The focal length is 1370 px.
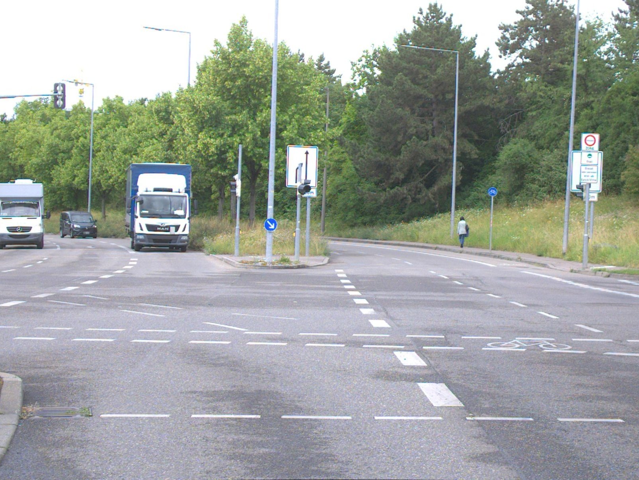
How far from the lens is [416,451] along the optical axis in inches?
350

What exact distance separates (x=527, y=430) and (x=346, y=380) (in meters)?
3.05

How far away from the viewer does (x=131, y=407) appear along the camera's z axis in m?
10.8

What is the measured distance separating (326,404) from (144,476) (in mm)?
3309

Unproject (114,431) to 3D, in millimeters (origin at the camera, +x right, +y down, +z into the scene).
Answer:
(-1456, 1343, 9719)

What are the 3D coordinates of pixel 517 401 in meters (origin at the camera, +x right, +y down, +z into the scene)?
(1.66, 1.34, 11.45)

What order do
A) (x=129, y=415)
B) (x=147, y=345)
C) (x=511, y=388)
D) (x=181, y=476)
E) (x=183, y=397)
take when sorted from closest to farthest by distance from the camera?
(x=181, y=476)
(x=129, y=415)
(x=183, y=397)
(x=511, y=388)
(x=147, y=345)

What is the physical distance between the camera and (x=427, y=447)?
29.9ft

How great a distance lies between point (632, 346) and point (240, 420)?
805 cm

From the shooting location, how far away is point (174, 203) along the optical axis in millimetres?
59152

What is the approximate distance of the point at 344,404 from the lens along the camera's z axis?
1105 centimetres

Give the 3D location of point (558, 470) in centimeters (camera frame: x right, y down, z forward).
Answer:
(147, 141, 843)

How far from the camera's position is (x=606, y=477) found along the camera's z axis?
808 centimetres

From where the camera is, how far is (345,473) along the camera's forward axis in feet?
26.6

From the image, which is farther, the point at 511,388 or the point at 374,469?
the point at 511,388

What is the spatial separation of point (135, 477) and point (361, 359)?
690 cm

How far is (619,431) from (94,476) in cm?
399

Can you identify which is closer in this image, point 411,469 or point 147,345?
point 411,469

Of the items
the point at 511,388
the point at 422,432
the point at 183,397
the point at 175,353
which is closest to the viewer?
the point at 422,432

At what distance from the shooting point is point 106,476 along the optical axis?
811 cm

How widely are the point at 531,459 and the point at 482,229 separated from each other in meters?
67.3

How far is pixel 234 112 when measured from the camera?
61753 mm

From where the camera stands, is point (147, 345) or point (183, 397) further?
point (147, 345)
